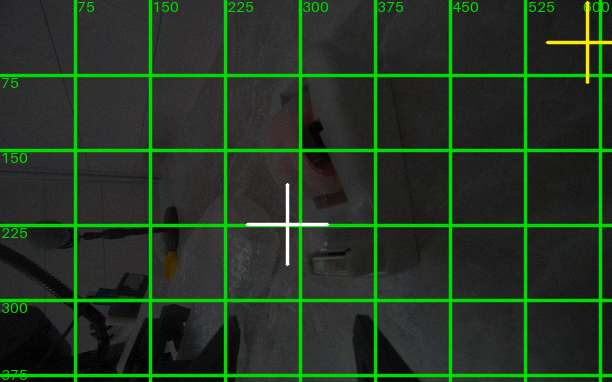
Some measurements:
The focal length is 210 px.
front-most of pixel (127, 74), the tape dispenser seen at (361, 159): tape dispenser seen at (361, 159)
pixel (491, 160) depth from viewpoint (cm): 9.4
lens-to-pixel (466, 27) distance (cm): 10.0
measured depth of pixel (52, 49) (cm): 32.9
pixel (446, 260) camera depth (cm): 10.8
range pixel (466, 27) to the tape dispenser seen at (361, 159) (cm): 7.5
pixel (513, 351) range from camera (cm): 9.0
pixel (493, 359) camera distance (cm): 9.5
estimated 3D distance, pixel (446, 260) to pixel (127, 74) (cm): 54.0
